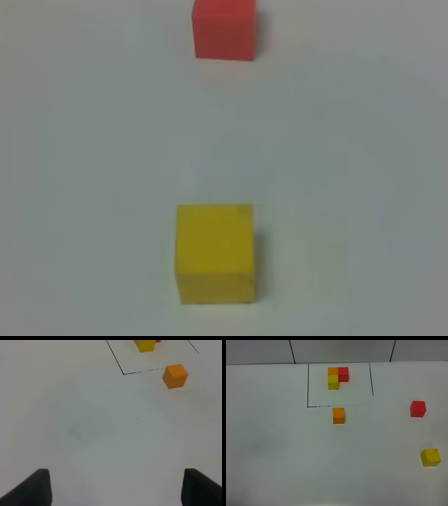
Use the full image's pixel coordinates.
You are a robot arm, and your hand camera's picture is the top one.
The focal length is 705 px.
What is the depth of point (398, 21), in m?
0.503
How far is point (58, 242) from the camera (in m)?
0.407
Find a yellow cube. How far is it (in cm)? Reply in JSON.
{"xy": [214, 253], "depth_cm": 35.2}
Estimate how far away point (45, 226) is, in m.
0.414
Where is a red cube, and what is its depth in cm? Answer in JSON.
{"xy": [225, 15], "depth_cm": 45.6}
